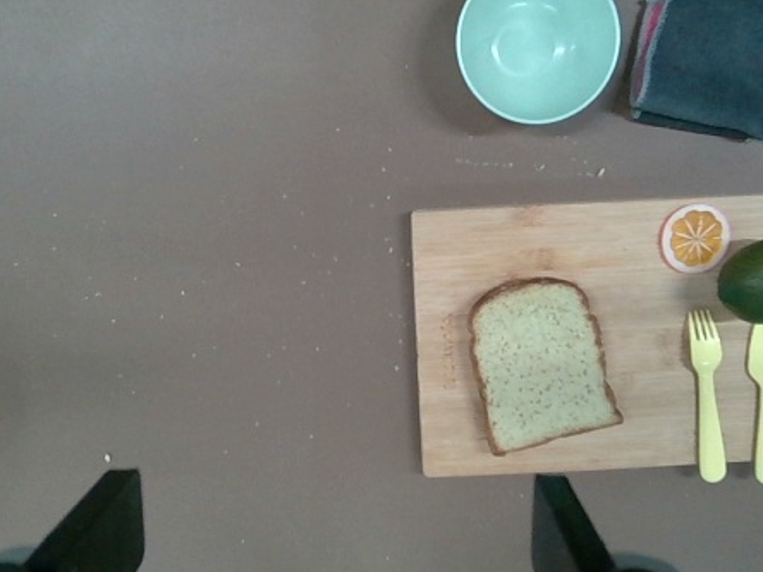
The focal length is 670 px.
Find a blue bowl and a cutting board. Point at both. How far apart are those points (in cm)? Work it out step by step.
Blue bowl: pixel (538, 31), depth ≈ 52.0 cm
Cutting board: pixel (598, 246), depth ≈ 55.2 cm
Offset in the image plane ≈ 17.8 cm
Depth offset = 55.2 − 52.0 = 3.2 cm
Total distance = √(offset in the image plane² + depth offset²) = √(17.8² + 3.2²) = 18.1 cm
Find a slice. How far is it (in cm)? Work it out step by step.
Pixel: (538, 352)
Edges: (517, 280), (557, 436)
Size in the image = √((557 − 517)² + (436 − 280)²) = 161 px
Real size ≈ 14.0 cm
Distance = focal length × real size ÷ size in the image = 670 × 14.0 ÷ 161 = 58.3 cm
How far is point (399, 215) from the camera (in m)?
0.56
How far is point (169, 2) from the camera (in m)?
0.53
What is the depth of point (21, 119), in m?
0.55
